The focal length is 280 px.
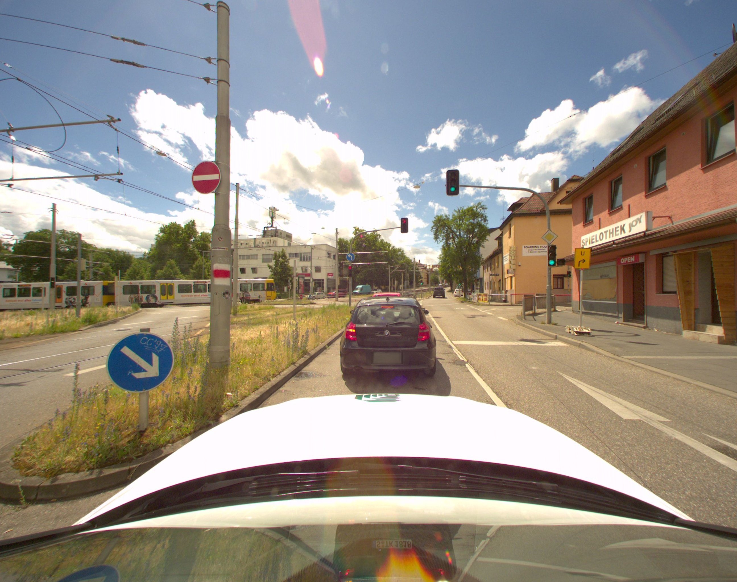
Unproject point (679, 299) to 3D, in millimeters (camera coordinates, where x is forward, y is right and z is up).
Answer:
(8150, 9042, -309)

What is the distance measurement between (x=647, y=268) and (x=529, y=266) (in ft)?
56.1

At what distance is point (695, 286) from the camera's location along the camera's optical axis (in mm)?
7961

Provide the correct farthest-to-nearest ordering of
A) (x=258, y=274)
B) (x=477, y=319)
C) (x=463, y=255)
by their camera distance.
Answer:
(x=258, y=274) → (x=463, y=255) → (x=477, y=319)

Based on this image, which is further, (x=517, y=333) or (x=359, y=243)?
(x=359, y=243)

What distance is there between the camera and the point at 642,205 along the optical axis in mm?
10041

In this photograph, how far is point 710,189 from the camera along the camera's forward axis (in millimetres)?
7540

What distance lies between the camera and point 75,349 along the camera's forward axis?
7.65 meters

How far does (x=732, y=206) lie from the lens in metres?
6.95

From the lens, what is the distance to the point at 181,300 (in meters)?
35.3

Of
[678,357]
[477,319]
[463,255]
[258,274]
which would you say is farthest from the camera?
[258,274]

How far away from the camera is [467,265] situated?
36.4 metres

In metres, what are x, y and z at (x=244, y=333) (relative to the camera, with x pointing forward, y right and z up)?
(9.05, -4.24, -1.42)

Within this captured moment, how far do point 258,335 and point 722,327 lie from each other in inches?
487

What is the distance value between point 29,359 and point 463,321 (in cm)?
1424

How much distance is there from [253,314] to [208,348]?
15079mm

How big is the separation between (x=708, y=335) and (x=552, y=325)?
386 centimetres

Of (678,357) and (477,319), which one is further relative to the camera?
(477,319)

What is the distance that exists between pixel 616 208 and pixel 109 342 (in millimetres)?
19228

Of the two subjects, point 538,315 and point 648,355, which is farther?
point 538,315

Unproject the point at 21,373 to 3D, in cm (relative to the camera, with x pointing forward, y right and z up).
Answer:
(542, -693, -163)

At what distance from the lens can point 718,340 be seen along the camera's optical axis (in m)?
7.07

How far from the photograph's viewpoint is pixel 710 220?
6.66m
